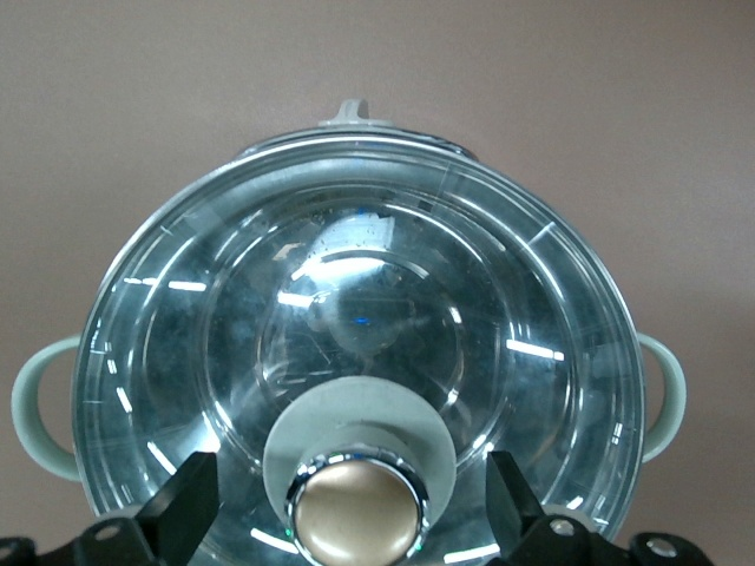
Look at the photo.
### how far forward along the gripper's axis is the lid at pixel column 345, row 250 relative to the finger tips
Close to 6 cm.

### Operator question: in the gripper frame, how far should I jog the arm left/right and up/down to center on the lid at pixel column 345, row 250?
It's 1 cm to the left and 8 cm up in the gripper's frame.

